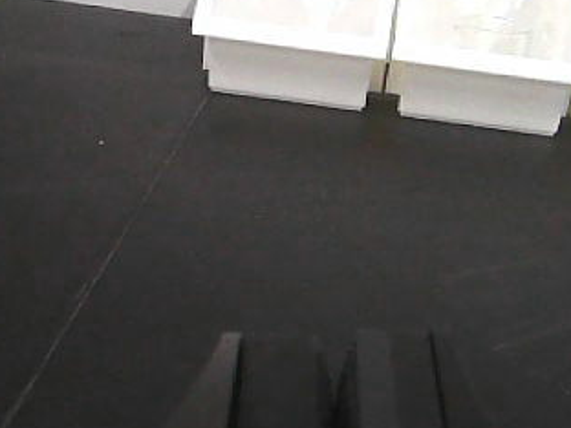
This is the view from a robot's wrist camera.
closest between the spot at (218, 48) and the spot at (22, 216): the spot at (22, 216)
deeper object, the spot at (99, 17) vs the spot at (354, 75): the spot at (99, 17)
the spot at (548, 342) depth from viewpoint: 467mm
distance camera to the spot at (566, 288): 516mm
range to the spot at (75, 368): 418mm
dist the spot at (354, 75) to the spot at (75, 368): 381mm
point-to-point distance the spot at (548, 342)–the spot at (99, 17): 599mm
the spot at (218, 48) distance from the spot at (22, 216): 252mm
